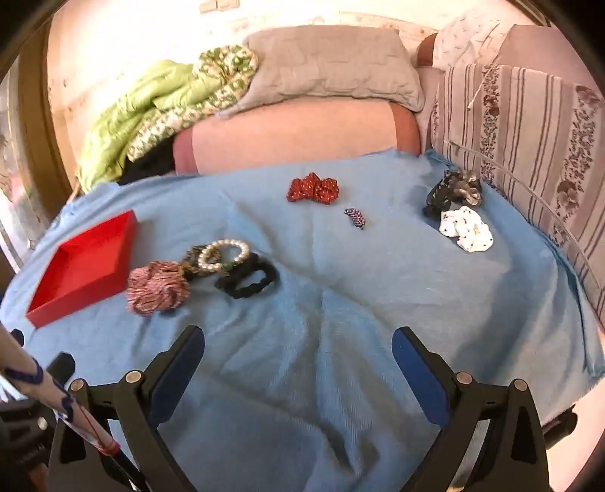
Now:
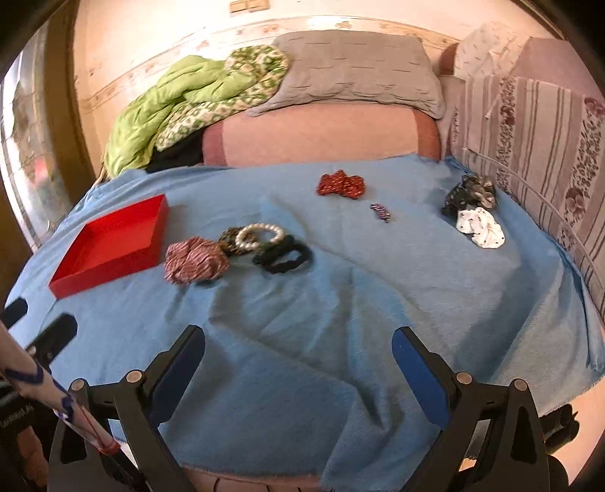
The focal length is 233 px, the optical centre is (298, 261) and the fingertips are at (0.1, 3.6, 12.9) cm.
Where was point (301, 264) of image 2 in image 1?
[266, 286]
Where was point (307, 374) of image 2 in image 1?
[271, 417]
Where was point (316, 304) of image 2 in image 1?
[282, 334]
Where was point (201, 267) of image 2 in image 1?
[161, 296]
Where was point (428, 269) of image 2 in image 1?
[409, 283]
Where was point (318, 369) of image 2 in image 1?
[283, 411]
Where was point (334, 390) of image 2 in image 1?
[301, 434]
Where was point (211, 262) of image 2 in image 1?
[170, 291]
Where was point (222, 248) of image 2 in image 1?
[185, 270]
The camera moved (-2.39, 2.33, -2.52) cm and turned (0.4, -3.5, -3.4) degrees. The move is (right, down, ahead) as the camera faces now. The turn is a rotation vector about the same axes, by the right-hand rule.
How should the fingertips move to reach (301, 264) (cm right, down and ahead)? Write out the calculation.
Match in image 1: (266, 286)
Lens distortion: small
With the camera's turn undone = (266, 286) rotated by (-0.4, 3.5, 3.4) degrees = (279, 286)
Parallax in x = 279 - 301 = -22 px
Pixels from centre = 279 - 298 = -19 px
Depth = (focal length * move right - pixels from centre * move ahead) / parallax = (233 * (-2.39) - (-19) * (-2.52)) / (-22) = (-556.87 - 47.88) / (-22) = -604.75 / (-22) = 27.5 cm
Right of the camera = (x - centre x) * depth / focal length = (301 - 298) * 27.5 / 233 = 0.4 cm
Down from the camera = (y - centre y) * depth / focal length = (264 - 261) * 27.5 / 233 = 0.4 cm
From the fingertips = (right, down, depth) - fingertips = (0.4, 0.4, 27.5) - (0.1, 3.6, 12.9) = (0.3, -3.2, 14.6) cm
Between the fingers? no
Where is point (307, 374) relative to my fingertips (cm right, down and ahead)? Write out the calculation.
Match in image 1: (271, 417)
Lens distortion: too large to triangulate
Depth by eye: about 16.0 cm
Right of the camera: about 0.7 cm
Down from the camera: about 8.4 cm
From the fingertips = (right, down, depth) - fingertips = (0.7, 8.4, 16.0) - (0.1, 3.6, 12.9) = (0.6, 4.8, 3.1) cm
Between the fingers? no
